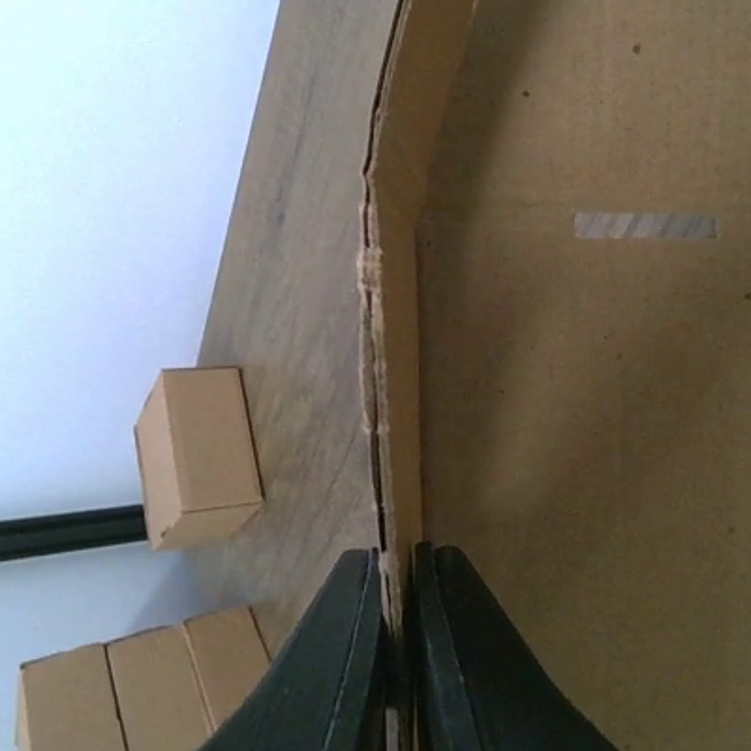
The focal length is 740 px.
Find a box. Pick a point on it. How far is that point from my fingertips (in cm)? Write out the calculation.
Where the fingertips would meet: at (404, 589), depth: about 9.5 cm
Box: at (201, 492), depth: about 51.7 cm
Ahead = object depth - fingertip depth = 51.7 - 9.5 = 42.2 cm
Right of the fingertips: about -14.0 cm
Down from the fingertips: about 8.6 cm
Straight-line distance = sqrt(ahead^2 + right^2 + down^2) = sqrt(42.2^2 + (-14.0)^2 + 8.6^2) = 45.3 cm
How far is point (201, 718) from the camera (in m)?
0.484
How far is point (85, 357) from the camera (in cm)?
65.7
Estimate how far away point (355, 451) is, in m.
0.427
